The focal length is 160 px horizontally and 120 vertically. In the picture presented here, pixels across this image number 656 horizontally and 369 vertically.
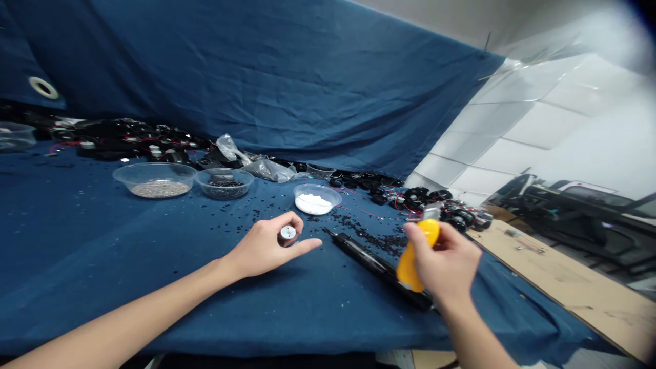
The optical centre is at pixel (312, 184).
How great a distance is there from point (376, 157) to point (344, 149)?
0.154m

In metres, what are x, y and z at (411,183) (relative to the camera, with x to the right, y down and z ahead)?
(0.503, -0.008, 0.835)

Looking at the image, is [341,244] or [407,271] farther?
[341,244]

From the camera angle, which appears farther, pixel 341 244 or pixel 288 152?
pixel 288 152

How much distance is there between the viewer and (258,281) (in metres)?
0.255

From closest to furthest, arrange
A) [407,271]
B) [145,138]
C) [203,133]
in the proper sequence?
[407,271], [145,138], [203,133]

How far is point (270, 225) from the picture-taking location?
0.212m

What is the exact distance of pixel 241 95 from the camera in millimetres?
517

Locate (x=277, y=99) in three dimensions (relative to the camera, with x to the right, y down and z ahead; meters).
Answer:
(-0.115, -0.370, 0.532)

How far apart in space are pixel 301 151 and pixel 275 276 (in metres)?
0.561

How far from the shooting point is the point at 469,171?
592 mm

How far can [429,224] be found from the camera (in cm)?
22.0

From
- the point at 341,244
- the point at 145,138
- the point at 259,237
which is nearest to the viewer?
the point at 259,237

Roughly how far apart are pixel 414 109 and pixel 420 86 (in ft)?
0.285

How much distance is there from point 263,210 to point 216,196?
0.129m

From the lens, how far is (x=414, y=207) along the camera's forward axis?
1.971 feet

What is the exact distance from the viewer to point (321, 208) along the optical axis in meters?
0.446

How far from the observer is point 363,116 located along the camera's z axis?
590 mm

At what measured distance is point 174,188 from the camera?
0.407 metres

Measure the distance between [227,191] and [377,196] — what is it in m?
0.514

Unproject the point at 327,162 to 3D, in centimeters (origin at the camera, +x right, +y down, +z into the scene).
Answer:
(6.2, -12.9, 71.6)

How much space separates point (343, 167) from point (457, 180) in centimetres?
43.3

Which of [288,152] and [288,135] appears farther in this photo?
[288,152]
